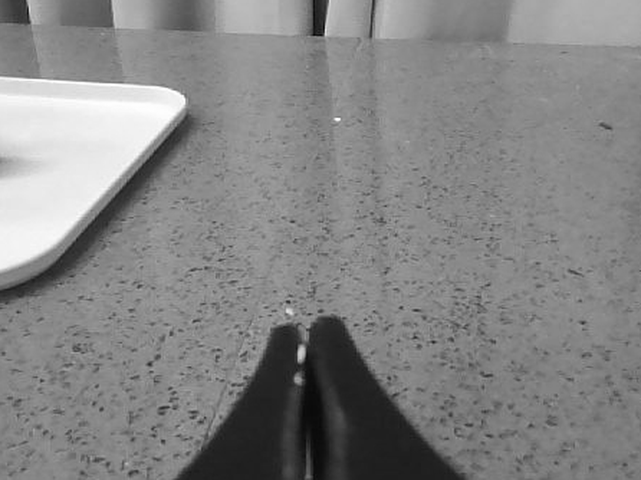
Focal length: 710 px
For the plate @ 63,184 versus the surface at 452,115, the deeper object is the surface at 452,115.
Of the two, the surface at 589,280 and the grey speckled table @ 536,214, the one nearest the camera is the surface at 589,280.
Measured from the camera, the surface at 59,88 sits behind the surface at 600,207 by 10.8 cm.
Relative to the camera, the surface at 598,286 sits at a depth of 28.6 cm.
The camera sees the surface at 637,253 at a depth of 30.8 cm.
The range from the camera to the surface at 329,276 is 29.0 cm.
